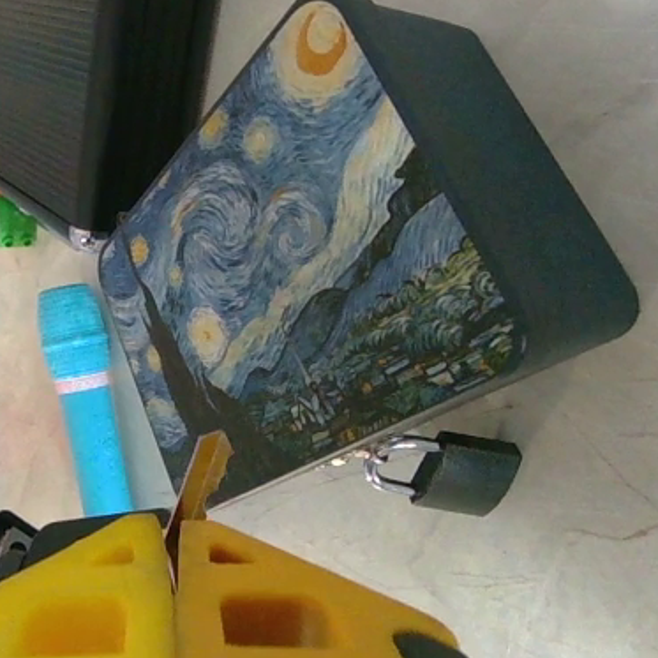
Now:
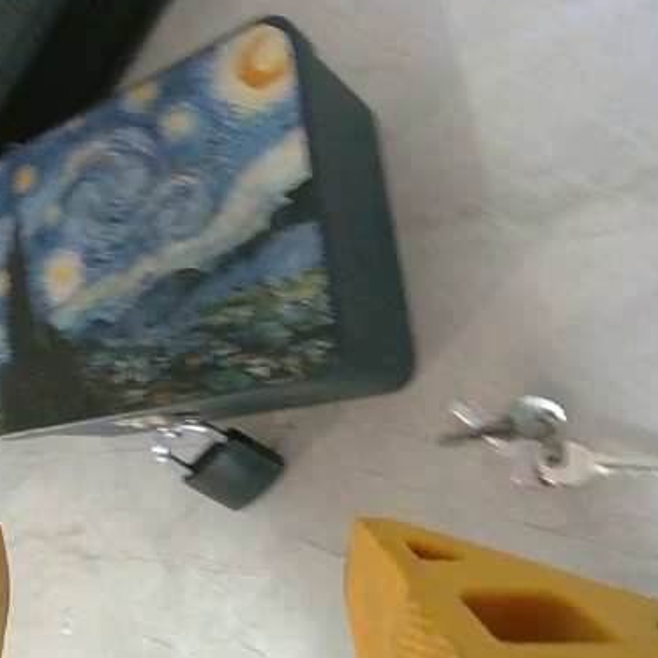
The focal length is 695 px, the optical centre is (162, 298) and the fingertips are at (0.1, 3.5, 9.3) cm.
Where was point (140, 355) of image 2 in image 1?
[309, 395]
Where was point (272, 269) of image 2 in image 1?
[413, 261]
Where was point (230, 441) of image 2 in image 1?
[445, 448]
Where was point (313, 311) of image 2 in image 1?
[475, 294]
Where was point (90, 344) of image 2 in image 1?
[259, 397]
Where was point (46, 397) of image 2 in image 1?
[236, 461]
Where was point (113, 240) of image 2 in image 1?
[241, 284]
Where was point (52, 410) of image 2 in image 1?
[246, 472]
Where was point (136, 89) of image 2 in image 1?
[207, 122]
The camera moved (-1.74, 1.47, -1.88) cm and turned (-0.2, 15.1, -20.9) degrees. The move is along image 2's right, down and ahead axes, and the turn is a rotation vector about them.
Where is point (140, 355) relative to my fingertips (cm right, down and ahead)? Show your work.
Same point in image 1: (309, 395)
Lens distortion: small
With the camera's turn undone = (309, 395) rotated by (0.2, -15.1, 20.9) degrees = (85, 404)
Shift in x = 85 - 140 = -55 px
Pixels from centre = 85 - 162 = -77 px
Depth = (focal length * move right - pixels from centre * move ahead) / shift = (695 * (-1.74) - (-77) * (-1.88)) / (-55) = (-1209.3 - 144.76) / (-55) = -1354.06 / (-55) = 24.6 cm
Right of the camera = (x - centre x) * depth / focal length = (140 - 162) * 24.6 / 695 = -0.8 cm
Down from the camera = (y - centre y) * depth / focal length = (355 - 298) * 24.6 / 695 = 2.0 cm
Offset = (right, down, depth) - fingertips = (-0.8, 2.0, 24.6) - (0.1, 3.5, 9.3) = (-0.9, -1.5, 15.3) cm
Between the fingers? no
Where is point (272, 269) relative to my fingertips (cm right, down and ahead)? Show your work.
Same point in image 1: (413, 261)
Lens distortion: small
With the camera's turn undone = (413, 261) rotated by (0.2, -15.1, 20.9) degrees = (221, 316)
Shift in x = 221 - 272 = -51 px
Pixels from centre = 221 - 162 = 59 px
Depth = (focal length * move right - pixels from centre * move ahead) / shift = (695 * (-1.74) - 59 * (-1.88)) / (-51) = (-1209.3 - (-110.92)) / (-51) = -1098.38 / (-51) = 21.5 cm
Right of the camera = (x - centre x) * depth / focal length = (272 - 162) * 21.5 / 695 = 3.4 cm
Down from the camera = (y - centre y) * depth / focal length = (269 - 298) * 21.5 / 695 = -0.9 cm
Offset = (right, down, depth) - fingertips = (3.4, -0.9, 21.5) - (0.1, 3.5, 9.3) = (3.3, -4.4, 12.2) cm
Between the fingers? no
